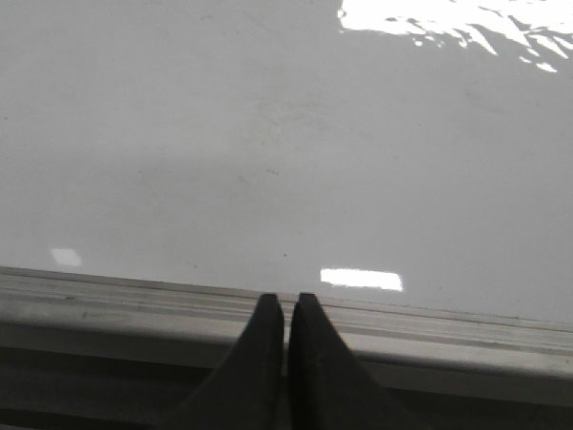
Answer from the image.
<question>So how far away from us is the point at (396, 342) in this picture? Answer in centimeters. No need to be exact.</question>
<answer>It's about 18 centimeters away.</answer>
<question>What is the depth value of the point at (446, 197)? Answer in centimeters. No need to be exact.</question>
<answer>Depth: 18 centimeters.</answer>
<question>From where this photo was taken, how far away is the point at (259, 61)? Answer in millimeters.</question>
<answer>194 millimeters or so.</answer>
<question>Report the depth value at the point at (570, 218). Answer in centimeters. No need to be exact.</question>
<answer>18 centimeters.</answer>
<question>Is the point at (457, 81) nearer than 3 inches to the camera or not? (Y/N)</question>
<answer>N</answer>
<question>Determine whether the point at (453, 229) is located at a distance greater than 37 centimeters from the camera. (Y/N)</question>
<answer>N</answer>
